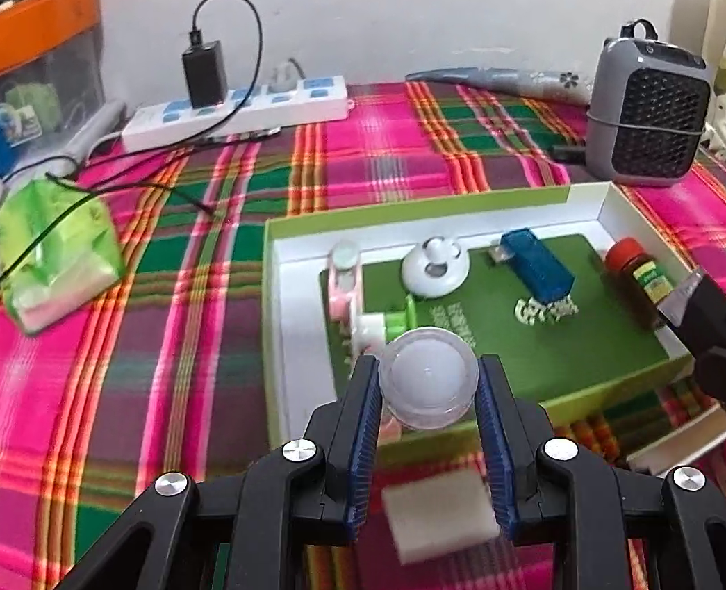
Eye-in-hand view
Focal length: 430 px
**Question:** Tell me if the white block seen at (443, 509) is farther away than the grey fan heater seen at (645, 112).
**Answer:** no

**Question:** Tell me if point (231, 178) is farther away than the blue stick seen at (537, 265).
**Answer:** yes

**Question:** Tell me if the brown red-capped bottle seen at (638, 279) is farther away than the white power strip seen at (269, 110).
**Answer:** no

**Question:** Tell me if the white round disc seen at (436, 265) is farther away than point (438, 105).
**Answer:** no

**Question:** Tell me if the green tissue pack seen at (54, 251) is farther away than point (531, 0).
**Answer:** no

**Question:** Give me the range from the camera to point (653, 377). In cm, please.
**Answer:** roughly 17.1cm

